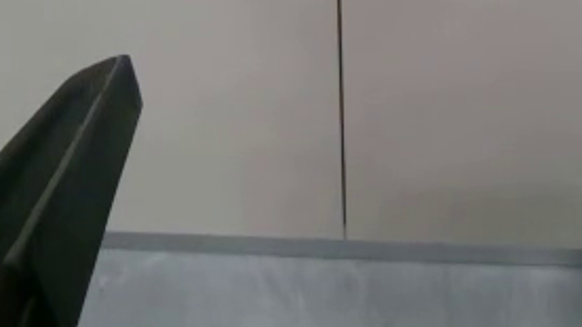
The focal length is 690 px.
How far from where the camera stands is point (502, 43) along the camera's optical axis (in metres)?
0.538

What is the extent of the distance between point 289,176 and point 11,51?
0.915ft

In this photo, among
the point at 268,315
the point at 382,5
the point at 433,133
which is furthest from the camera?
the point at 268,315

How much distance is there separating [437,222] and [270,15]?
312 mm

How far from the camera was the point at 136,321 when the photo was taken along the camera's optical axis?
871mm

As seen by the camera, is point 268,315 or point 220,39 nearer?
point 220,39

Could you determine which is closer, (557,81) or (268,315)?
(557,81)

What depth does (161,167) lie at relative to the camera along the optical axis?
705 millimetres

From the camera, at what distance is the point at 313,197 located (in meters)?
0.719

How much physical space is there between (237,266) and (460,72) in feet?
1.488

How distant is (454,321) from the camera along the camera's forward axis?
82.9cm

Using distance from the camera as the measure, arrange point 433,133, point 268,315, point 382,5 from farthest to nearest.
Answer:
point 268,315
point 433,133
point 382,5

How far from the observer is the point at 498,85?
575mm

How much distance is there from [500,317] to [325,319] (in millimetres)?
210

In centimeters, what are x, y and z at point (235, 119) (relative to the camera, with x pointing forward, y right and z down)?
(64.0, -5.1, -4.2)

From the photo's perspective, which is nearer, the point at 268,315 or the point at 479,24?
the point at 479,24

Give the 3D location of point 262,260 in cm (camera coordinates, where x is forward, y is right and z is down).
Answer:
(91.2, -3.6, 12.4)

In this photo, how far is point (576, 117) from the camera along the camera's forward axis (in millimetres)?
592

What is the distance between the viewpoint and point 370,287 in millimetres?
871

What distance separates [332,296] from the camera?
2.854ft

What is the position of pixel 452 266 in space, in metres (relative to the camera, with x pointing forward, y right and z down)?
(0.879, 0.206, 0.131)

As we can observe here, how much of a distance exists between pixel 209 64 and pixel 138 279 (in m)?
0.411

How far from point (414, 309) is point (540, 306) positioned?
0.153 m
